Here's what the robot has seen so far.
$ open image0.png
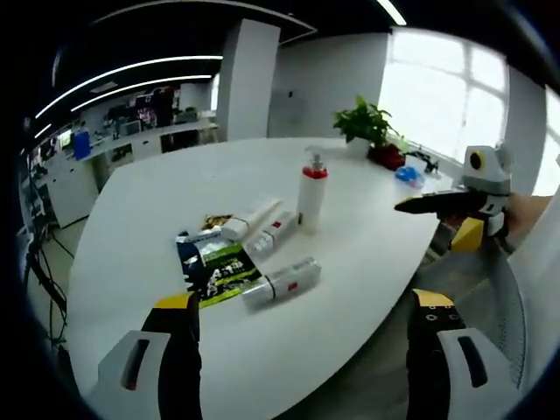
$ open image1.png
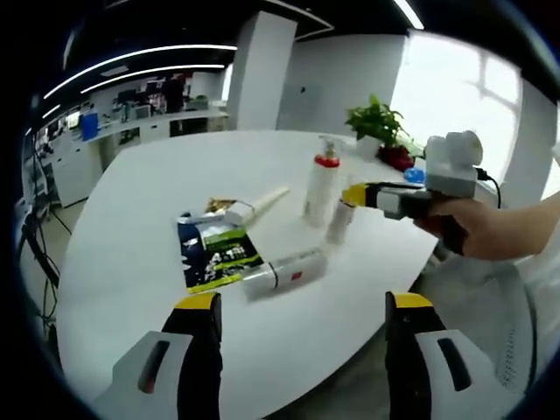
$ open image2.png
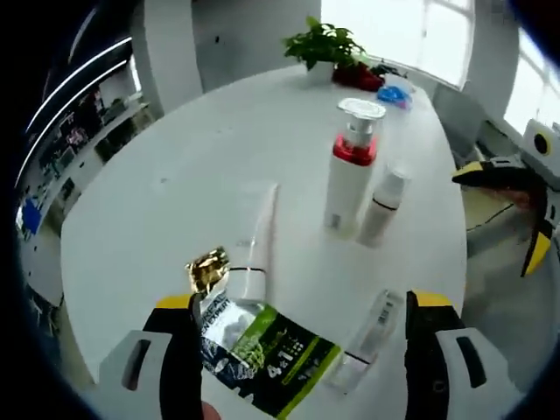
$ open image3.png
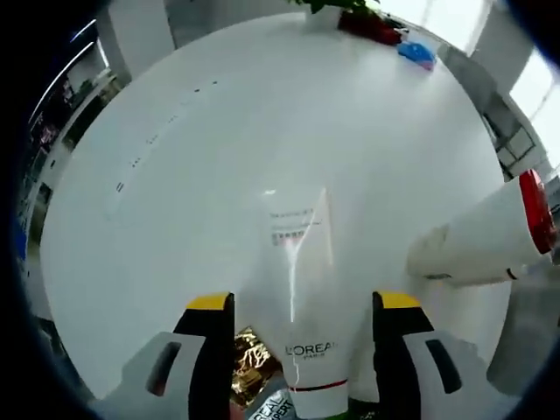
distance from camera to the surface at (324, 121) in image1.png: 273.6 centimeters
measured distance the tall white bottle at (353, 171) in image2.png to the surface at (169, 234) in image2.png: 28.1 centimeters
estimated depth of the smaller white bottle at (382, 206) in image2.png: 16.8 centimeters
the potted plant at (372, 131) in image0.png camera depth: 87.7 centimeters
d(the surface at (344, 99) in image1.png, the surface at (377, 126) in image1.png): 198.9 centimeters
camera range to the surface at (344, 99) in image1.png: 233.1 centimeters
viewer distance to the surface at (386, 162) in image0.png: 94.4 centimeters
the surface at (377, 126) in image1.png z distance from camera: 83.4 centimeters
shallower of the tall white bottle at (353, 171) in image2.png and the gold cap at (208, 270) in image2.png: the tall white bottle
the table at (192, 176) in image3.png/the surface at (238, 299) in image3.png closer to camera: the surface at (238, 299) in image3.png
